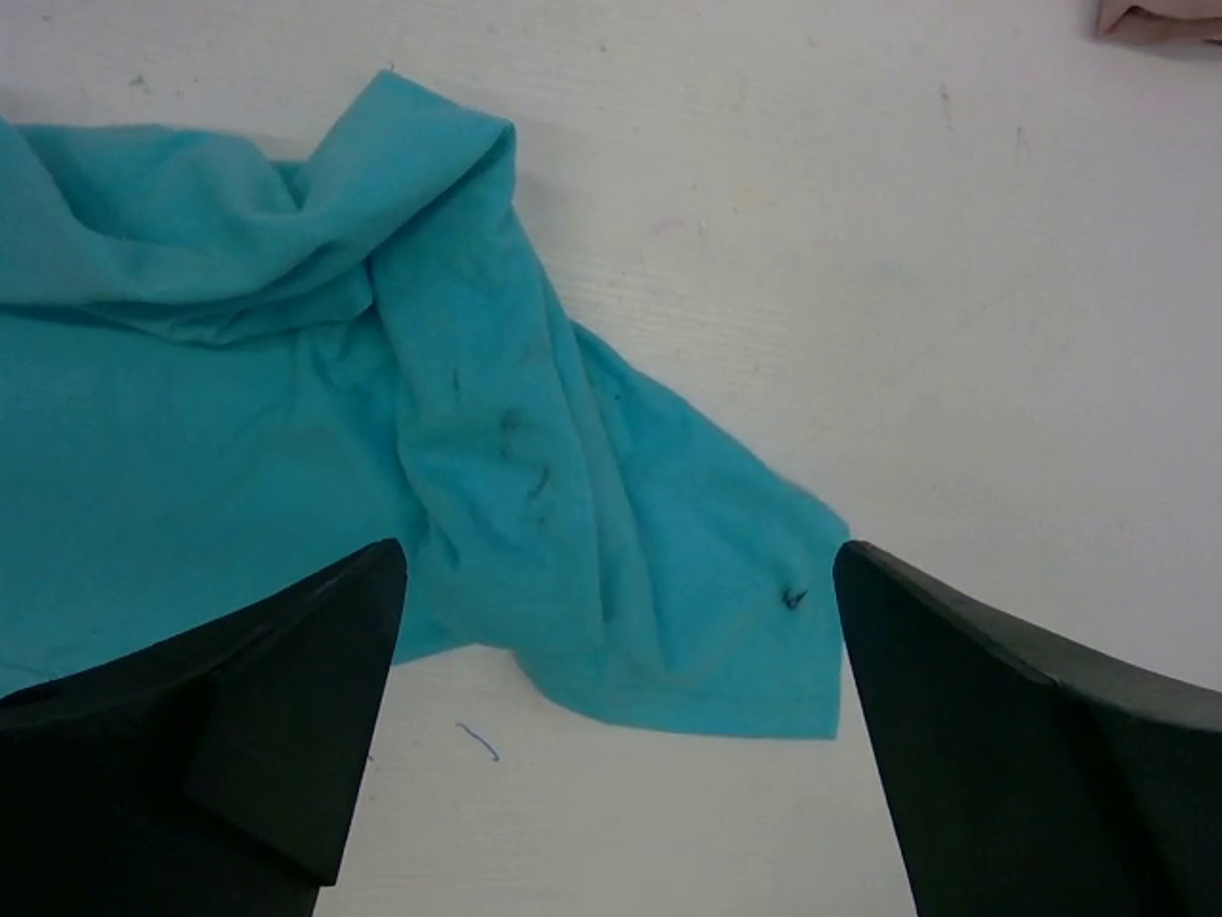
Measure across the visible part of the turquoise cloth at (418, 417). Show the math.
True size ≈ 20.7 cm
Opposite edges: (409, 658), (432, 95)
Size in pixels = √((432 - 409)² + (658 - 95)²) = 563 px
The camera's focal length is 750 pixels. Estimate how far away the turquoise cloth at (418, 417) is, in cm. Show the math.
Distance = focal length · true size / size in pixels = 750 · 20.7 / 563 = 27.6 cm
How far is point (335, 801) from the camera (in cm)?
11.5
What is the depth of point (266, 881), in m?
0.09
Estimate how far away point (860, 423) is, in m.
0.34
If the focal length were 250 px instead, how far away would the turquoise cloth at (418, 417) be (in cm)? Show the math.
Distance = focal length · true size / size in pixels = 250 · 20.7 / 563 = 9.2 cm
